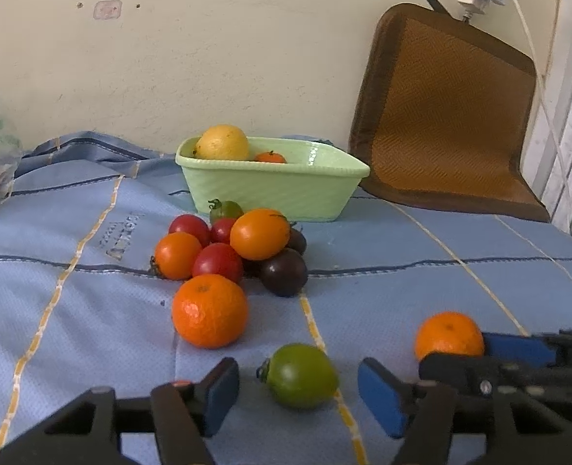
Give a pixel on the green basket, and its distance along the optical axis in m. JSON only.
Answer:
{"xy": [275, 190], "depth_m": 0.304}

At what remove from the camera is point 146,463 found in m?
0.110

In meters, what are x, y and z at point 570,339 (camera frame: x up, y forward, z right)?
(-0.051, 0.142, 0.150)

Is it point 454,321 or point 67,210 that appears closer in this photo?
point 454,321

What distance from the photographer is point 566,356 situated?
5.61 inches

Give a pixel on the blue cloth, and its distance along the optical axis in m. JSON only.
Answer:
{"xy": [50, 337], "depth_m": 0.162}

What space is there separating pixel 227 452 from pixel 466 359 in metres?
0.111

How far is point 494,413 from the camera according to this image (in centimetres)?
7.4

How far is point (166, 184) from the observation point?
385mm

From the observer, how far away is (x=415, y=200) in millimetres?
439

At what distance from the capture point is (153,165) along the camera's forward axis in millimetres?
434

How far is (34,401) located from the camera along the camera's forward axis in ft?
0.407

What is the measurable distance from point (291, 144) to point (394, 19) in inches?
9.15

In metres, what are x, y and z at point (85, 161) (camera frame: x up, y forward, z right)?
(0.094, 0.393, -0.244)

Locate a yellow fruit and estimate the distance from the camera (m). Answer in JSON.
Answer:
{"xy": [223, 143], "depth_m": 0.375}

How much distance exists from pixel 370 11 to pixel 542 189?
499mm

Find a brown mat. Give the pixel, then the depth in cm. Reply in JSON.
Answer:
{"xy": [446, 108], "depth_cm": 51.0}

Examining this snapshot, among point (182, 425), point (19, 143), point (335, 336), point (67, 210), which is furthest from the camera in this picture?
point (19, 143)

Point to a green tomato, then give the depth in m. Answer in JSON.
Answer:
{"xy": [301, 376], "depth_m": 0.139}

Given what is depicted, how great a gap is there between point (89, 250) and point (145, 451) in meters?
0.173

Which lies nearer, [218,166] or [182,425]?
[182,425]

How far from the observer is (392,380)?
0.351ft
